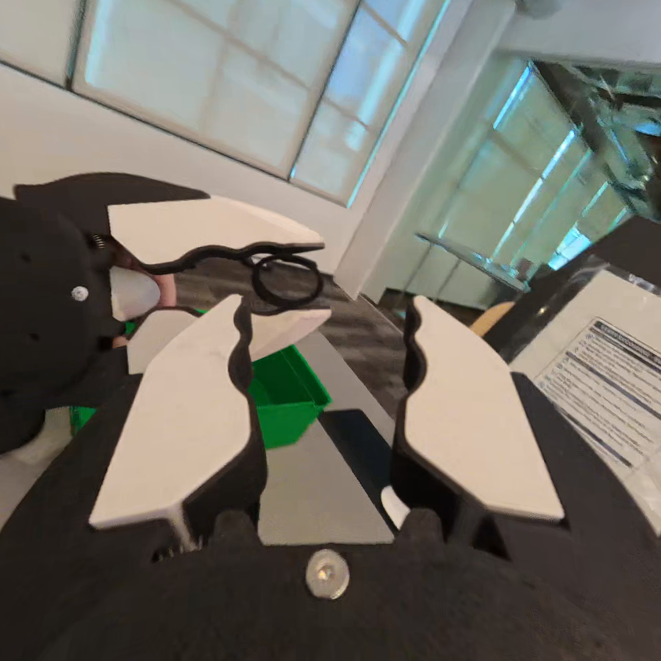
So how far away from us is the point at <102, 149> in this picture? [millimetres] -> Approximately 2275 millimetres.
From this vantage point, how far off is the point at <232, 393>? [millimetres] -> Roughly 86 millimetres.
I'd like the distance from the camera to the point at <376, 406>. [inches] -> It's roughly 30.3 inches from the lens.
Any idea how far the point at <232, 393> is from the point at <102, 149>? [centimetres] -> It's about 284.5 centimetres.
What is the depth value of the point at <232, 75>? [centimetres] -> About 246.0 centimetres.
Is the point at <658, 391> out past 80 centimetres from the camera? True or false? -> false
